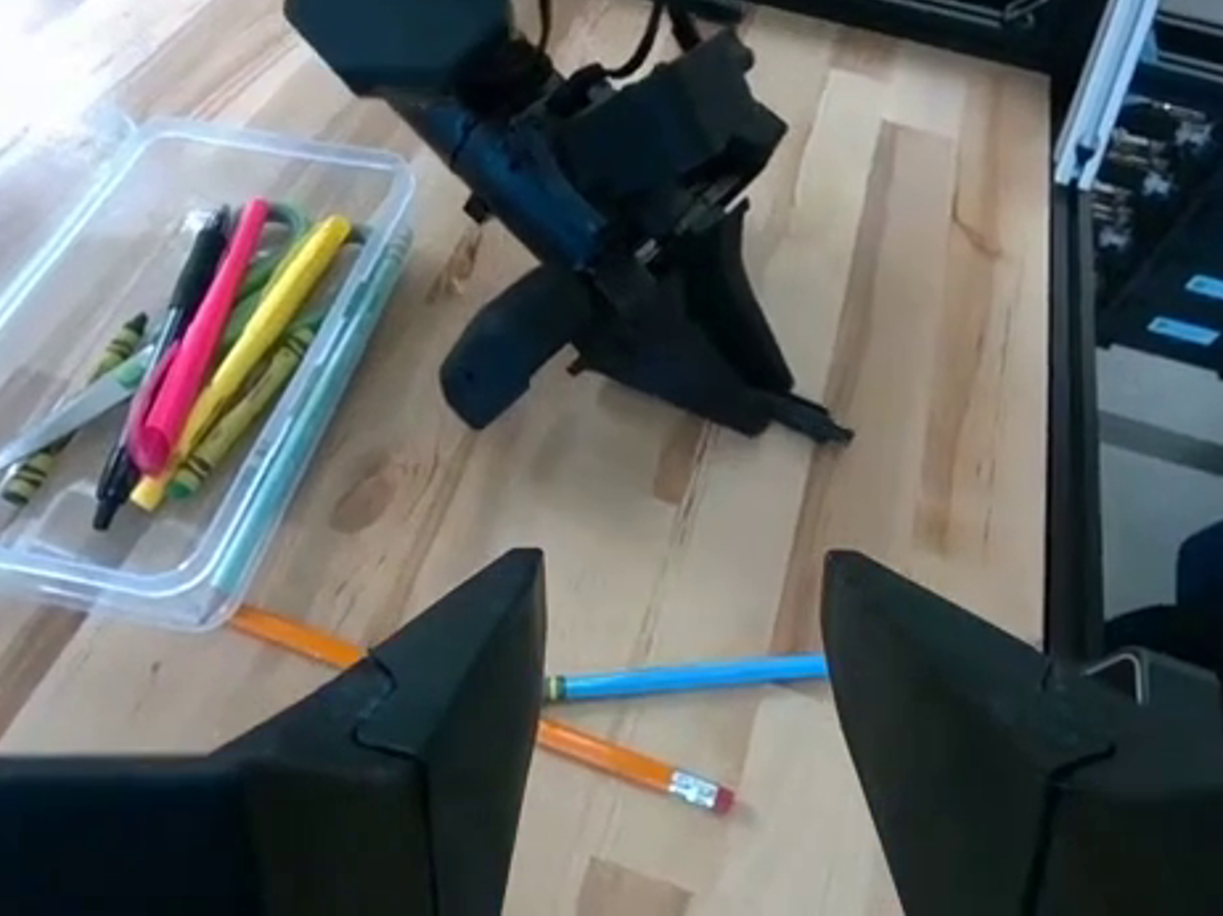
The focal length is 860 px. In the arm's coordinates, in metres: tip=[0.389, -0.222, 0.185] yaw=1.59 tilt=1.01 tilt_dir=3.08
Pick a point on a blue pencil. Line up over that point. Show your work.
Blue pencil: pixel (745, 673)
Going straight down, the gripper lands at: (577, 878)
Error right in the picture ≈ 0.053 m
Error up in the picture ≈ 0.062 m
Picture right, in the arm's axes = (cos(yaw), sin(yaw)) = (cos(1.59), sin(1.59)) = (-0.019, 1.000)
Picture up, in the arm's axes = (-sin(yaw), cos(yaw)) = (-1.000, -0.019)
Move = error right × picture right + error up × picture up = 0.053 × (-0.019, 1.000) + 0.062 × (-1.000, -0.019) = (-0.063, 0.052) m
Goal = tip + move = (0.389, -0.222) + (-0.063, 0.052) = (0.326, -0.170) m
Distance to move = √((-0.063)² + 0.052²) = 0.082 m
Lined up before moving (within 0.02 m)? 0.082 ≥ 0.02, so no
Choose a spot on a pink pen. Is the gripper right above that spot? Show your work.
Pink pen: pixel (154, 438)
Going straight down, the gripper lands at: (577, 878)
Error right in the picture ≈ -0.154 m
Error up in the picture ≈ 0.132 m
Picture right, in the arm's axes = (cos(yaw), sin(yaw)) = (cos(1.59), sin(1.59)) = (-0.019, 1.000)
Picture up, in the arm's axes = (-sin(yaw), cos(yaw)) = (-1.000, -0.019)
Move = error right × picture right + error up × picture up = -0.154 × (-0.019, 1.000) + 0.132 × (-1.000, -0.019) = (-0.129, -0.157) m
Goal = tip + move = (0.389, -0.222) + (-0.129, -0.157) = (0.260, -0.379) m
Distance to move = √((-0.129)² + (-0.157)²) = 0.203 m
Lined up (within 0.02 m)? 0.203 ≥ 0.02, so no
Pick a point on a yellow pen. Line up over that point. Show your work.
Yellow pen: pixel (308, 263)
Going straight down, the gripper lands at: (577, 878)
Error right in the picture ≈ -0.119 m
Error up in the picture ≈ 0.217 m
Picture right, in the arm's axes = (cos(yaw), sin(yaw)) = (cos(1.59), sin(1.59)) = (-0.019, 1.000)
Picture up, in the arm's axes = (-sin(yaw), cos(yaw)) = (-1.000, -0.019)
Move = error right × picture right + error up × picture up = -0.119 × (-0.019, 1.000) + 0.217 × (-1.000, -0.019) = (-0.215, -0.123) m
Goal = tip + move = (0.389, -0.222) + (-0.215, -0.123) = (0.174, -0.345) m
Distance to move = √((-0.215)² + (-0.123)²) = 0.248 m
Lined up before moving (within 0.02 m)? 0.248 ≥ 0.02, so no
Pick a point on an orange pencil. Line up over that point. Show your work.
Orange pencil: pixel (255, 623)
Going straight down, the gripper lands at: (577, 878)
Error right in the picture ≈ -0.110 m
Error up in the picture ≈ 0.074 m
Picture right, in the arm's axes = (cos(yaw), sin(yaw)) = (cos(1.59), sin(1.59)) = (-0.019, 1.000)
Picture up, in the arm's axes = (-sin(yaw), cos(yaw)) = (-1.000, -0.019)
Move = error right × picture right + error up × picture up = -0.110 × (-0.019, 1.000) + 0.074 × (-1.000, -0.019) = (-0.072, -0.111) m
Goal = tip + move = (0.389, -0.222) + (-0.072, -0.111) = (0.317, -0.333) m
Distance to move = √((-0.072)² + (-0.111)²) = 0.132 m
Lined up before moving (within 0.02 m)? 0.132 ≥ 0.02, so no
